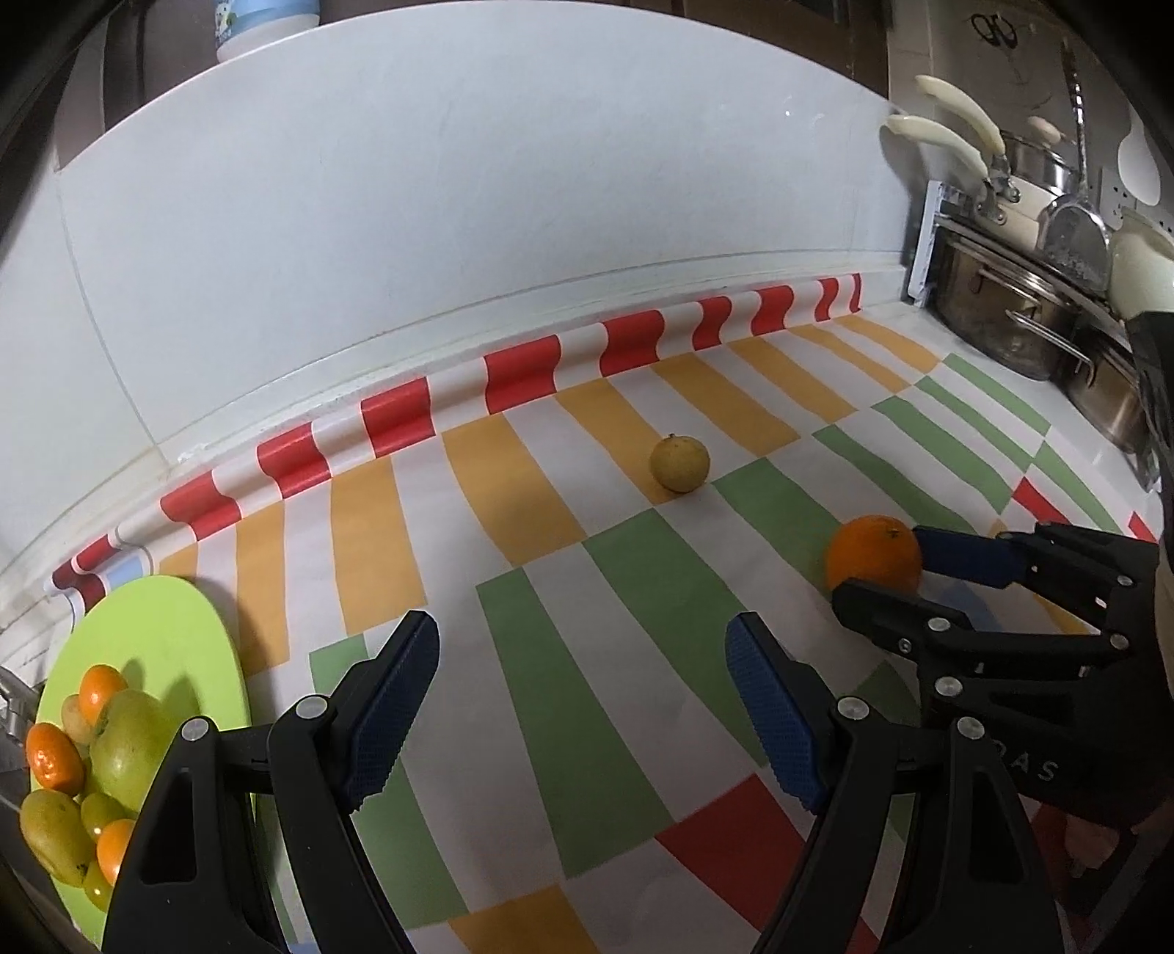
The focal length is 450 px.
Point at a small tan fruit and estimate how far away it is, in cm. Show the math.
Position in the image: (679, 461)
Opposite edges: (652, 454), (707, 472)
Size in pixels = sqrt((707 - 652)^2 + (472 - 454)^2) = 58 px
Actual size: about 2.7 cm
Depth = focal length * actual size / size in pixels = 450 * 2.7 / 58 = 20.9 cm
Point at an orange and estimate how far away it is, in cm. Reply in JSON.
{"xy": [878, 548], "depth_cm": 14.0}
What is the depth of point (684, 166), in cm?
23.4
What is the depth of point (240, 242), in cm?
14.7
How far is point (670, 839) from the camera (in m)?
0.107
